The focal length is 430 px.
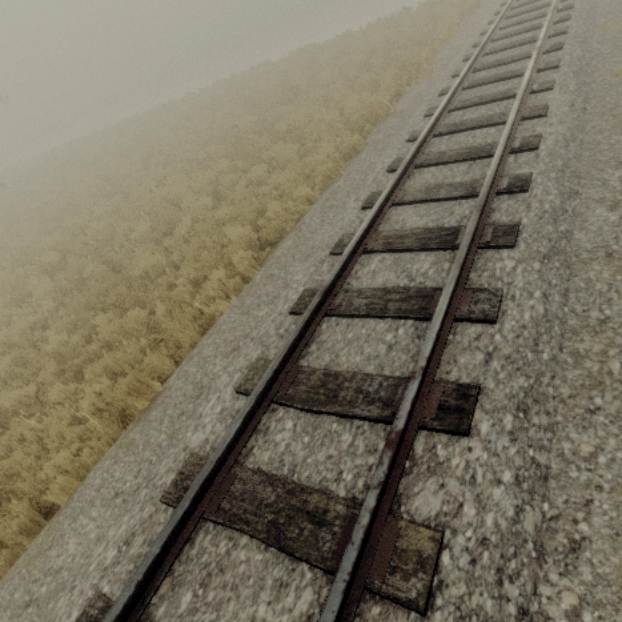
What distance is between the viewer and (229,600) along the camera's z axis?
313cm

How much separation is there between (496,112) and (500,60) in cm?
325

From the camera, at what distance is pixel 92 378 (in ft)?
21.9

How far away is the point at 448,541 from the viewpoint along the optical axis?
9.20 feet

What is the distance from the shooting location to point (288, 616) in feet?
9.52

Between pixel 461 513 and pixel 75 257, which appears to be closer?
pixel 461 513

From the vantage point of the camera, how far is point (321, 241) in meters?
6.78

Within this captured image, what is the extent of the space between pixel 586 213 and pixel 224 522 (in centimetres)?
508

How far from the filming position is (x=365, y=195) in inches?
284

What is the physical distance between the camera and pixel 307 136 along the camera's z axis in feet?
39.2

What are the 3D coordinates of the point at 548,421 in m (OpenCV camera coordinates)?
(1.85, 0.86, 3.23)

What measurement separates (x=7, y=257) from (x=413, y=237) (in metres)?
13.6

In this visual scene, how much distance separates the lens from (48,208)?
58.3 ft

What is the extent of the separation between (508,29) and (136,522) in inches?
579

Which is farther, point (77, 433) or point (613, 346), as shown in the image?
point (77, 433)

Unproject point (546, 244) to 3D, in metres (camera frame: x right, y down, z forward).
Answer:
(2.64, -0.75, 4.57)

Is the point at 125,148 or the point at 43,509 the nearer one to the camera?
the point at 43,509

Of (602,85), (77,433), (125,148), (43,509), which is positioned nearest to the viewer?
(43,509)

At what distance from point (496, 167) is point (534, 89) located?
3353 millimetres

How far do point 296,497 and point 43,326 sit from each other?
851 centimetres

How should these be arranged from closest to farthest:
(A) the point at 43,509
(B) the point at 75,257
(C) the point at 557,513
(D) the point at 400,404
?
(C) the point at 557,513, (D) the point at 400,404, (A) the point at 43,509, (B) the point at 75,257

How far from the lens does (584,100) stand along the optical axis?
6.96 meters

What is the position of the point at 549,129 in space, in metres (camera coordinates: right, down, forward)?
(3.78, -2.87, 6.41)
